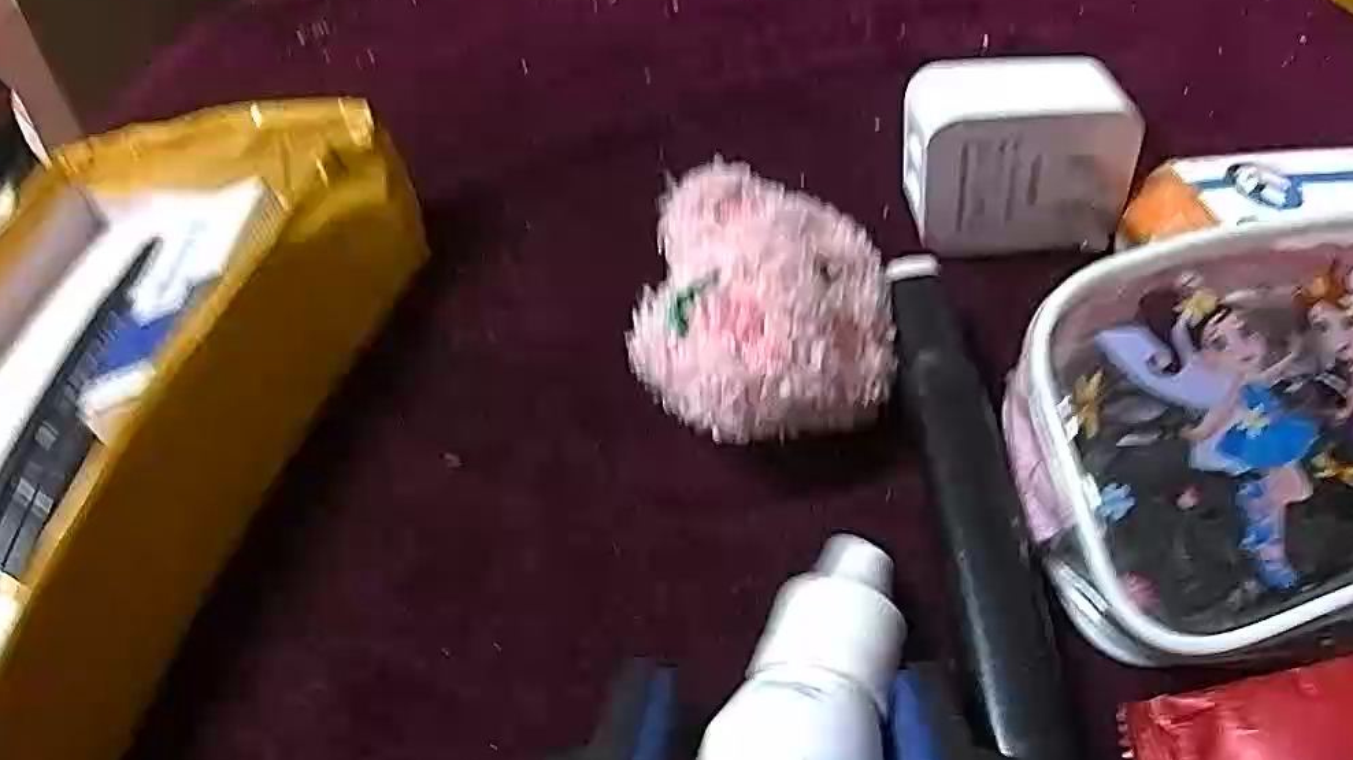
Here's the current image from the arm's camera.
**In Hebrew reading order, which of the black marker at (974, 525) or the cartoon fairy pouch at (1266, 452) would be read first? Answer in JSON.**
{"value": "the cartoon fairy pouch"}

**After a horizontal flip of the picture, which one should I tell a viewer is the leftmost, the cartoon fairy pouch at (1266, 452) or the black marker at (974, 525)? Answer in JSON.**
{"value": "the cartoon fairy pouch"}

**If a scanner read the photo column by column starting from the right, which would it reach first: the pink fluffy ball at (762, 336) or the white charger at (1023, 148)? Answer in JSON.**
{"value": "the white charger"}

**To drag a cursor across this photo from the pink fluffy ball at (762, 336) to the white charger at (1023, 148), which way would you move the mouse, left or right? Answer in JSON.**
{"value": "right"}

